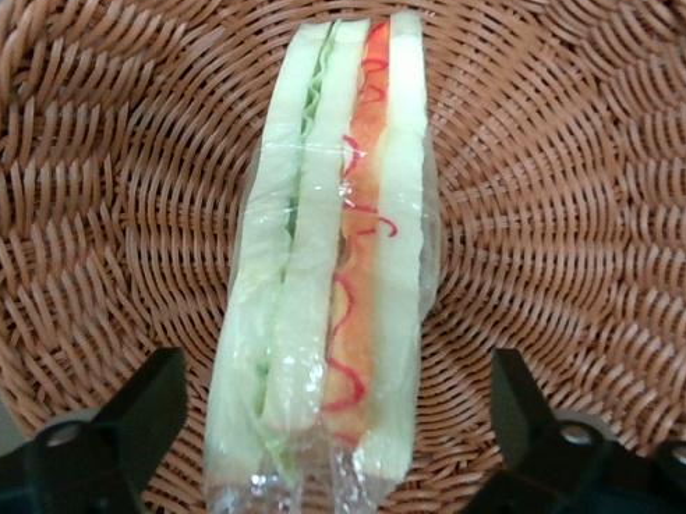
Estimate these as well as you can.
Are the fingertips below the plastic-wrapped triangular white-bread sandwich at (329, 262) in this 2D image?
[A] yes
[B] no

[A]

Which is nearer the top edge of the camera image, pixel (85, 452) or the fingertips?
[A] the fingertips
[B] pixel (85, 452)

[A]

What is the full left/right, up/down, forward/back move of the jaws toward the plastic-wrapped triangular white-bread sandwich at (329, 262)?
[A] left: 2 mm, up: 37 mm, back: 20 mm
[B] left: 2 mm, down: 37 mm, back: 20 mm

[A]

